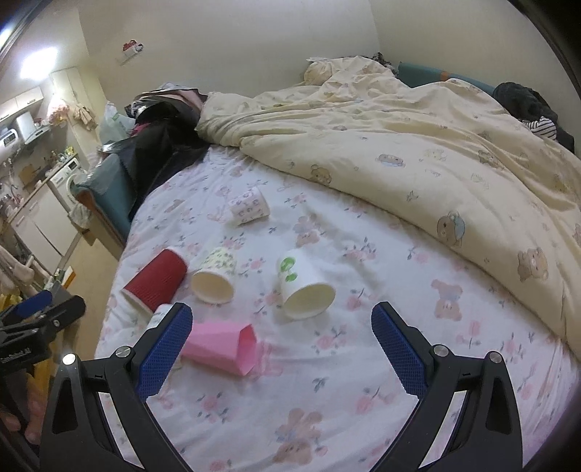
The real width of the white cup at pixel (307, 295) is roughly 5.8 cm.
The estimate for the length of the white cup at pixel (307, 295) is 9.4 cm.
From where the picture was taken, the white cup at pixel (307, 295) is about 27.2 cm away.
